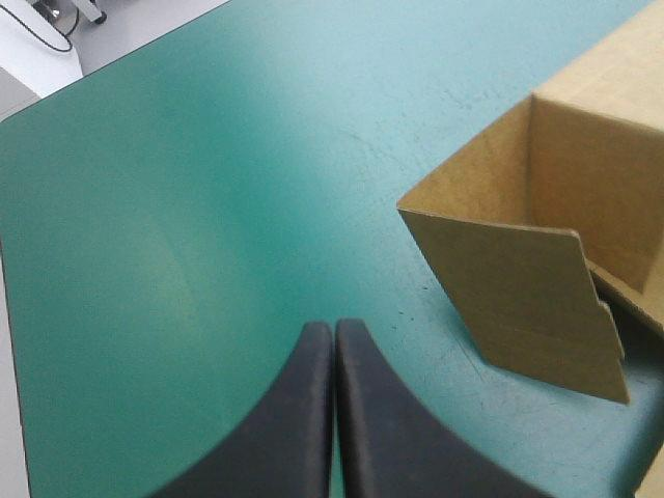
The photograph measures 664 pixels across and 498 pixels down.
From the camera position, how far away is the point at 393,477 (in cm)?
6.1

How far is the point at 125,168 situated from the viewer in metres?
0.576

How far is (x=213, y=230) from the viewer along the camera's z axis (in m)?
0.517

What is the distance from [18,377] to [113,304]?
0.388 ft

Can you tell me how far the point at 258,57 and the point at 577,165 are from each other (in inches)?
15.06

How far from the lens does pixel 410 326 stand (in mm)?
432

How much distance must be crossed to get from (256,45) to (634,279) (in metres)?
0.449

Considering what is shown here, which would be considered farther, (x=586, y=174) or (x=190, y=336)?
(x=190, y=336)

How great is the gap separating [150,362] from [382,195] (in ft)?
0.878

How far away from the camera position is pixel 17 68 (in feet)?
4.058

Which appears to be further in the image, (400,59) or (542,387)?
(400,59)

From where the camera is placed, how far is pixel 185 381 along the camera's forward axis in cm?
46.8

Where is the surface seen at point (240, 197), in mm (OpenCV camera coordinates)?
(-90, -26, 523)

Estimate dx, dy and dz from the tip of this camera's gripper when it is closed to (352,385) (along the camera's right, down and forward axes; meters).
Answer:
(0.003, -0.004, -0.033)

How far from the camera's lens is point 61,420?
48.6 cm

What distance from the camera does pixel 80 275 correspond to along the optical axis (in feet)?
1.770

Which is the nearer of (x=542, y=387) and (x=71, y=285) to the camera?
(x=542, y=387)

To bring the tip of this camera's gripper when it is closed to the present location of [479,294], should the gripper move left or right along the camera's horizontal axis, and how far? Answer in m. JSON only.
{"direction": "right", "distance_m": 0.093}

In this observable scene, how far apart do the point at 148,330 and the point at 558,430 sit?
363 millimetres

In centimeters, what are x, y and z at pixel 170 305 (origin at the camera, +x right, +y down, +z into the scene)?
(-15.2, 8.0, 49.9)

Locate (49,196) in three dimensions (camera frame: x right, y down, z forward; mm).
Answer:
(-317, -31, 590)

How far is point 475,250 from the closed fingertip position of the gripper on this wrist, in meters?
0.179

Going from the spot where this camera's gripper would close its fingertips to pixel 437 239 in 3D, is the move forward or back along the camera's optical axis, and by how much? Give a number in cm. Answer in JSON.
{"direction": "forward", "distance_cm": 17.3}

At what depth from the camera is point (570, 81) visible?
31.0 cm

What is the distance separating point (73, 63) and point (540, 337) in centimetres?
167.7
